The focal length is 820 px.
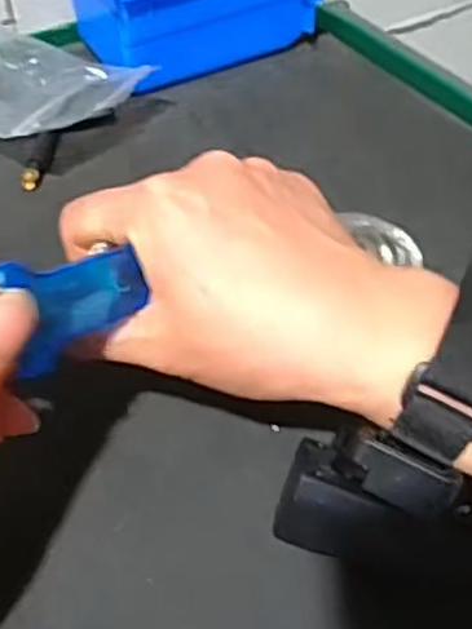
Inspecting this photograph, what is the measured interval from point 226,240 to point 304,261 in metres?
0.025

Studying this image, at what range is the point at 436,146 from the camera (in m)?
0.465

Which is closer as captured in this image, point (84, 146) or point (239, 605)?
point (239, 605)

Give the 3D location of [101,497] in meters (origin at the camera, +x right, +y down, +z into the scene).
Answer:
(-0.050, 0.069, 0.300)

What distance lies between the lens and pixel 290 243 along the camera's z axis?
262 mm

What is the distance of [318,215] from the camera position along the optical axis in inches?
11.08

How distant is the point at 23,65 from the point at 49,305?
10.92 inches

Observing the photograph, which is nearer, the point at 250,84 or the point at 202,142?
the point at 202,142

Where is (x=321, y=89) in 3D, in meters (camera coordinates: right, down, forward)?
(0.052, -0.138, 0.512)

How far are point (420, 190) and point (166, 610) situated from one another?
27.0 cm

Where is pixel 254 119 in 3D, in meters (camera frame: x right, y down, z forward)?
(0.010, -0.114, 0.487)

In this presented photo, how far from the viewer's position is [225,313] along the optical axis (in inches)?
10.02

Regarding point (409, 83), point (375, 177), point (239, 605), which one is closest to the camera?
point (239, 605)

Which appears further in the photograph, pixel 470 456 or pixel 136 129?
pixel 136 129

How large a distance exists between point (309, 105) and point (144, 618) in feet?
1.089

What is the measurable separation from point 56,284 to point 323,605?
13.9 cm

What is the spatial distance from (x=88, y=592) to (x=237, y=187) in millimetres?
147

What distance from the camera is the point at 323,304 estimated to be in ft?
0.824

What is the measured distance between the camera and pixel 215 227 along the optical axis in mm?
260

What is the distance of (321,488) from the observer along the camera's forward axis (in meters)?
0.253

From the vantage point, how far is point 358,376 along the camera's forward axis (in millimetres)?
253

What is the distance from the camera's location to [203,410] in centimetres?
32.7

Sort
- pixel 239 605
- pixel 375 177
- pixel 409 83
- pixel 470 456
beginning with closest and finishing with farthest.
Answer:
pixel 470 456, pixel 239 605, pixel 375 177, pixel 409 83
